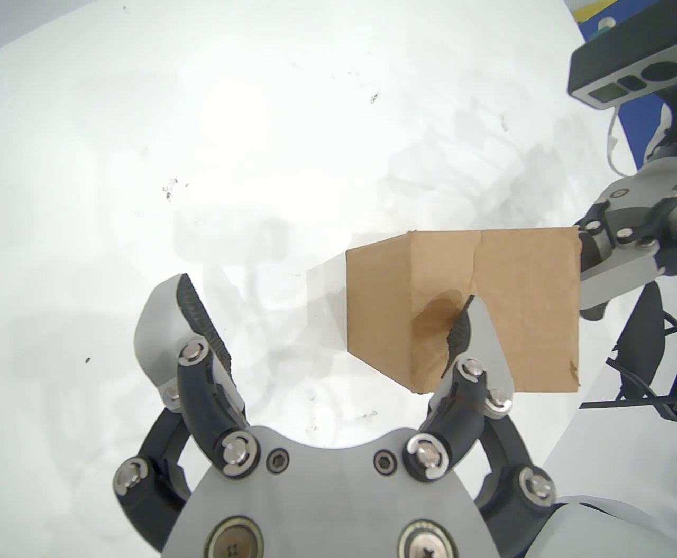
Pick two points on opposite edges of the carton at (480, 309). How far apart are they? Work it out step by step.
True span ≈ 14.2 cm
Edge pixels: (337, 311), (577, 309)
Span in the image = √((577 - 337)² + (311 - 309)²) = 240 px
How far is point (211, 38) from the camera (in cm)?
16.3
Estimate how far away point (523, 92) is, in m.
0.273
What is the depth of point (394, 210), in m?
0.214
